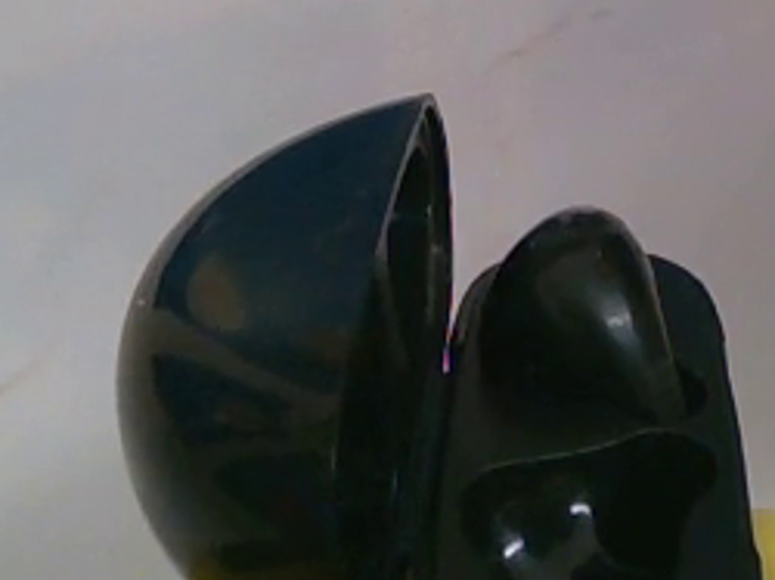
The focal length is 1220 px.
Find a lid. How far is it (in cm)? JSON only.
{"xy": [280, 345], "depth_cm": 6.7}
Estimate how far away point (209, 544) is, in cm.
6.4
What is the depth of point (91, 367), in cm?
30.4
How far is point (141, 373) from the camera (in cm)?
6.9
